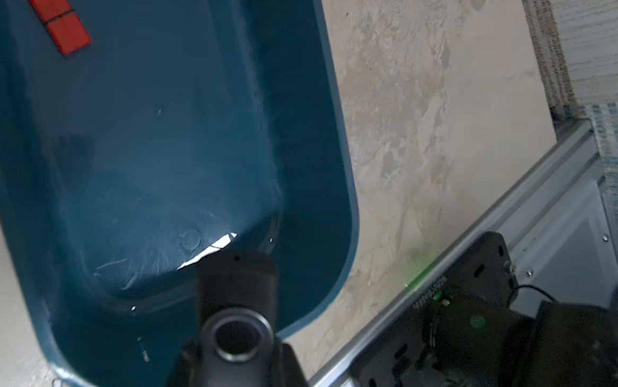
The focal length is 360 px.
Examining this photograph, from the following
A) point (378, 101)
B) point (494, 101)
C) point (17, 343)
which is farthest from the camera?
point (494, 101)

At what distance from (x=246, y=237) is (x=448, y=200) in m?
0.20

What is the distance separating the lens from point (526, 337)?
29.0 cm

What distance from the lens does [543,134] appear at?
43.7 centimetres

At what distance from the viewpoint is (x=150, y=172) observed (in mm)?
198

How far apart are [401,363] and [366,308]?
53 millimetres

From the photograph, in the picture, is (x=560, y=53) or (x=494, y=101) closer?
(x=494, y=101)

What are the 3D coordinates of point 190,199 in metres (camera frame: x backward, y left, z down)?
(-0.215, 0.075, 0.004)

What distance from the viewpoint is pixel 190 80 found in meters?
0.21

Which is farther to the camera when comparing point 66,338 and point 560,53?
point 560,53

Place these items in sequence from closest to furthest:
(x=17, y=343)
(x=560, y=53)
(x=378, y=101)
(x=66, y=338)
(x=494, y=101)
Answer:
(x=66, y=338)
(x=17, y=343)
(x=378, y=101)
(x=494, y=101)
(x=560, y=53)

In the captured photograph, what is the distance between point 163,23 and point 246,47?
55 mm

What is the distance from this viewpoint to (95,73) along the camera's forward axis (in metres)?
0.17

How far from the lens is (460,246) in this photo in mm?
370

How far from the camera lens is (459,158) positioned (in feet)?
1.19

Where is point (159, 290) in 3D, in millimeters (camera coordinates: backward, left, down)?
(-209, 91, 55)

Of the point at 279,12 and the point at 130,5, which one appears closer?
the point at 130,5

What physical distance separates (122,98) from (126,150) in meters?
0.03

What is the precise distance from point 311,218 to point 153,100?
0.392 ft

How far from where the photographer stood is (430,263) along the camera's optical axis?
1.149ft

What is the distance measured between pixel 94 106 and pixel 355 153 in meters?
0.19

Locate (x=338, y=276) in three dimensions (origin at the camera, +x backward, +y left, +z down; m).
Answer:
(-0.210, -0.014, 0.042)

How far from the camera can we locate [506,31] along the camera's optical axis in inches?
15.30
